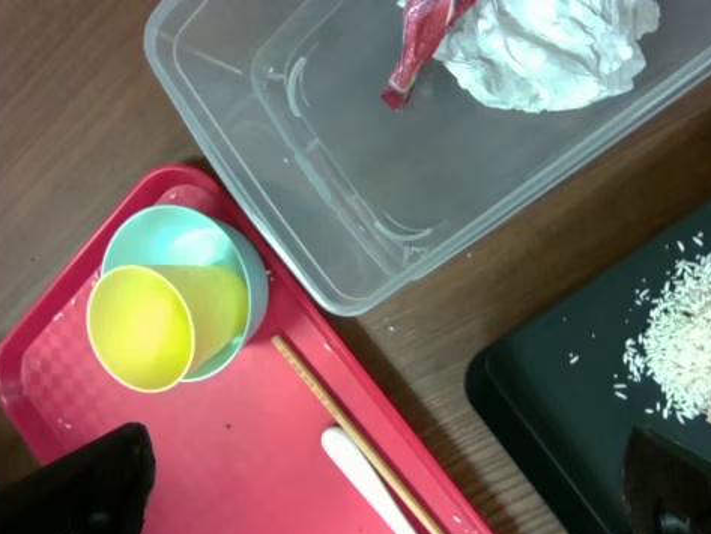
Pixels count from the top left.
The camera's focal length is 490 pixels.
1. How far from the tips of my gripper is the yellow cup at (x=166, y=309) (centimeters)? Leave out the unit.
26
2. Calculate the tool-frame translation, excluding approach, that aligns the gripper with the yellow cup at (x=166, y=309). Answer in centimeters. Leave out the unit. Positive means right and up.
(-14, -8)
